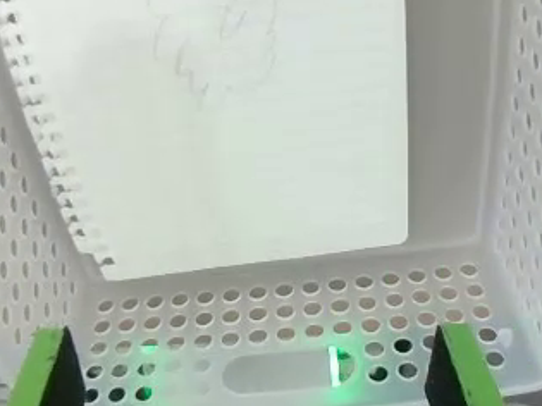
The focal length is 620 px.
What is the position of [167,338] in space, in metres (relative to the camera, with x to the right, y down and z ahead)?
(-0.045, 0.059, 0.266)

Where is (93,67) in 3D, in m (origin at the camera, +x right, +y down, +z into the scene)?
(-0.065, -0.049, 0.219)

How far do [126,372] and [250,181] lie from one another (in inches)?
3.82

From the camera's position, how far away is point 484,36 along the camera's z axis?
214 mm

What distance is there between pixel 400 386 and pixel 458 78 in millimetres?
121

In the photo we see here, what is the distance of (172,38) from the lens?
0.699 ft

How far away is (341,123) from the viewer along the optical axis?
0.237 meters

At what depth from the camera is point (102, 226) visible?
26.5cm

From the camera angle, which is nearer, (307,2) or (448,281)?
(307,2)

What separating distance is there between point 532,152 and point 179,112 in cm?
13.1

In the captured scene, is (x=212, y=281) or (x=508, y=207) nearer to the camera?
(x=508, y=207)

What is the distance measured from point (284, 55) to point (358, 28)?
0.092ft

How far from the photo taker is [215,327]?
268 millimetres

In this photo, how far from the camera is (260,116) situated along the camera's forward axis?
234 millimetres

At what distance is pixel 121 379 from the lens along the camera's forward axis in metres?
0.253

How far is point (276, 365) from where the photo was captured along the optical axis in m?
0.251

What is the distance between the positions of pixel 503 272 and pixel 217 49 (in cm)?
15.4

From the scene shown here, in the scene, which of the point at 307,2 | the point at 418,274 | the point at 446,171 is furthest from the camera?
the point at 418,274

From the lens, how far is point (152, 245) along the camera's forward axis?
0.889 feet

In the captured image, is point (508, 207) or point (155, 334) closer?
point (508, 207)

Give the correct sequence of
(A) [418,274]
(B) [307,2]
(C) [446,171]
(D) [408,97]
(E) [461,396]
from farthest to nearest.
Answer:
1. (A) [418,274]
2. (C) [446,171]
3. (D) [408,97]
4. (B) [307,2]
5. (E) [461,396]

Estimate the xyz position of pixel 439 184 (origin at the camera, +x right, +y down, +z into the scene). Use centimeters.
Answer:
(7.1, -0.7, 25.7)

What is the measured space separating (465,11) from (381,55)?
0.035 meters
